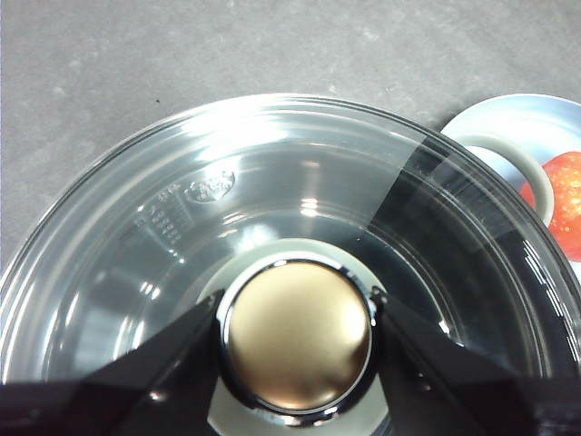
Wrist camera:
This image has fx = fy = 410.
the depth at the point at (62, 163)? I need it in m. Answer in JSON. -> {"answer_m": 0.346}
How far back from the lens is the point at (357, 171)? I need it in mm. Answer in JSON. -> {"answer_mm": 204}
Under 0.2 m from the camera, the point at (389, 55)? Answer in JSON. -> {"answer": false}
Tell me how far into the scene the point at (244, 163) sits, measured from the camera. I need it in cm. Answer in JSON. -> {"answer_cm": 20.2}
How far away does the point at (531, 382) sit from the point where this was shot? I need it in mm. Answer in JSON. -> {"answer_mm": 59}
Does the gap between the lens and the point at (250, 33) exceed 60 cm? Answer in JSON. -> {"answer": false}
